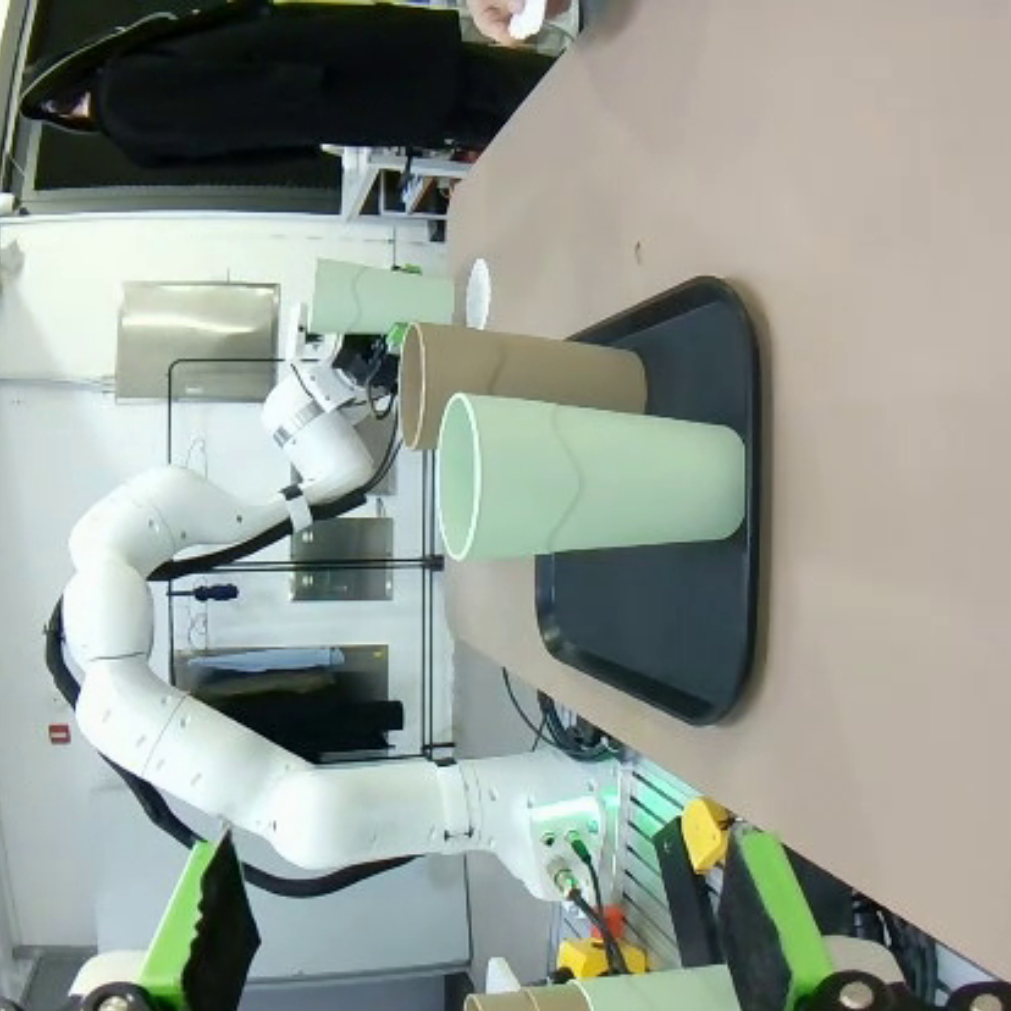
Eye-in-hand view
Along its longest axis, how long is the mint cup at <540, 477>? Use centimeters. 17.1 centimeters.
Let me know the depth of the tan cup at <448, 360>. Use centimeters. 53.8 centimeters.
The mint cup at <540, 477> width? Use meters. 0.072 meters.
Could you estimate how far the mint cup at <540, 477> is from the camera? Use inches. 16.7 inches.
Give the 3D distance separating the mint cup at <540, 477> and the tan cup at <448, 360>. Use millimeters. 154 millimeters.
